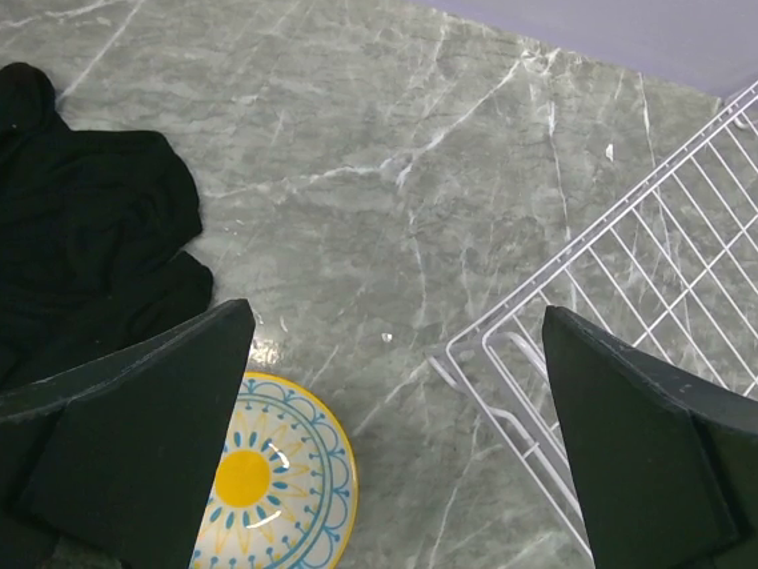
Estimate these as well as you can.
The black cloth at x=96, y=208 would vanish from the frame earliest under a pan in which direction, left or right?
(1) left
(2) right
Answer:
2
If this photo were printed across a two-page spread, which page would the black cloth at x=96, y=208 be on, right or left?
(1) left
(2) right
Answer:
1
